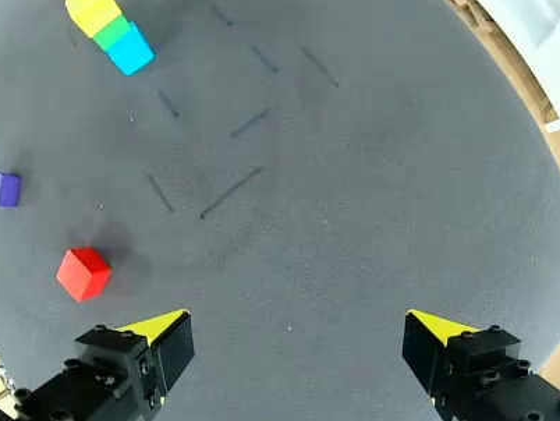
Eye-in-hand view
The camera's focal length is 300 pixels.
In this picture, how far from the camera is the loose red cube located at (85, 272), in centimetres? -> Looking through the camera, the loose red cube located at (85, 272) is about 18.0 cm away.
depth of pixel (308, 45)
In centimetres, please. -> The estimated depth of pixel (308, 45) from the camera is 21.7 cm.
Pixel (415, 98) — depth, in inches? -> The camera is separated from pixel (415, 98) by 8.5 in.
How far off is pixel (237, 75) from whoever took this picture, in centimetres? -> The distance between the lens and pixel (237, 75) is 21.7 cm.
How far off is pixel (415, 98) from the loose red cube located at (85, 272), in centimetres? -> Taking depth into account, the loose red cube located at (85, 272) and pixel (415, 98) are 29.4 cm apart.
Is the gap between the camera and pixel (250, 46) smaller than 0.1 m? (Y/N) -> N.
